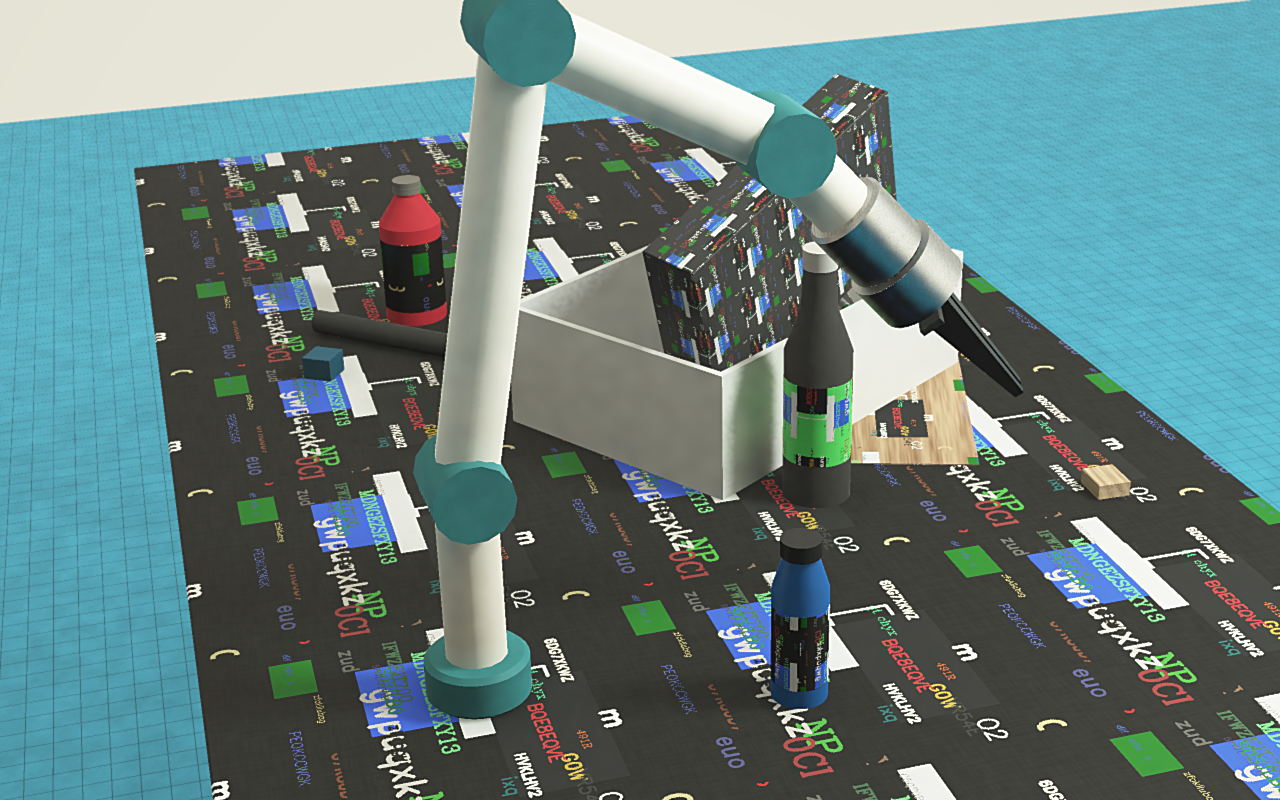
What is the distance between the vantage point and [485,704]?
1.335m

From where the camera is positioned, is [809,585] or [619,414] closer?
[809,585]

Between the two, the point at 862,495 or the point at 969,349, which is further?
the point at 862,495

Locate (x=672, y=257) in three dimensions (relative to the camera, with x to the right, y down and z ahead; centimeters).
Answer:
(2.8, -12.3, 159.4)

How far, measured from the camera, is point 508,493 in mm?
1278

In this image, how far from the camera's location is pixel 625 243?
87.87 inches

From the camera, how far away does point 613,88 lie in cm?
120.2

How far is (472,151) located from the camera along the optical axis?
3.935 ft

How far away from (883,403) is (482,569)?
614 millimetres

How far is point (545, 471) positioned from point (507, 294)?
0.485 metres

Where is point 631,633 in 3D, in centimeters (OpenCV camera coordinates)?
(-0.7, 18.2, 144.3)

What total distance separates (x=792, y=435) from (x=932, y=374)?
30.9 centimetres

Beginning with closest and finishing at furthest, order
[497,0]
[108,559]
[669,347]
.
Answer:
[497,0] → [669,347] → [108,559]

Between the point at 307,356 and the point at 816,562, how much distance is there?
2.494 feet

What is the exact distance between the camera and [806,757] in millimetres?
1292

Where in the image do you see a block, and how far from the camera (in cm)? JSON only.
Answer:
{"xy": [323, 363], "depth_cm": 188.0}

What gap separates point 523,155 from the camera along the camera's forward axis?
1194mm

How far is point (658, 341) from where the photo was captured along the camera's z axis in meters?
1.921
